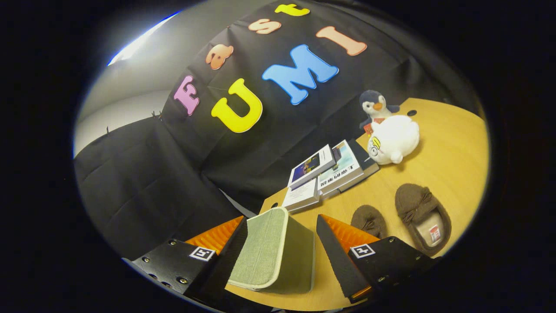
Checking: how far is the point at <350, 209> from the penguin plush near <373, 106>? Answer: It's about 402 millimeters.
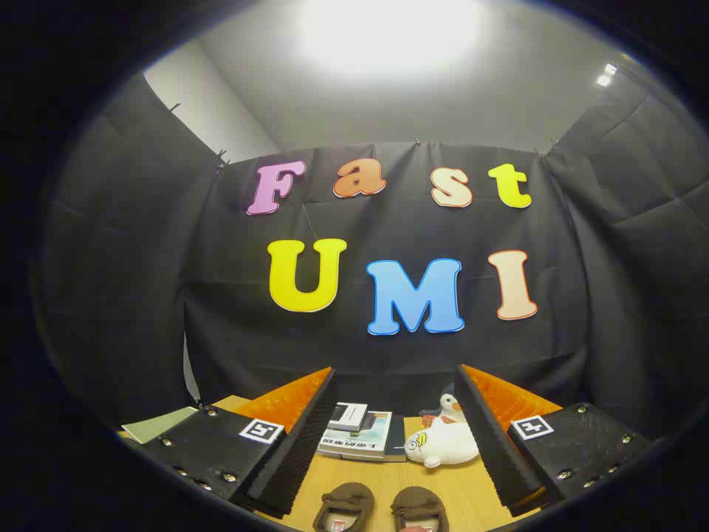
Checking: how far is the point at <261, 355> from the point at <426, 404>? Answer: It's about 687 millimeters.
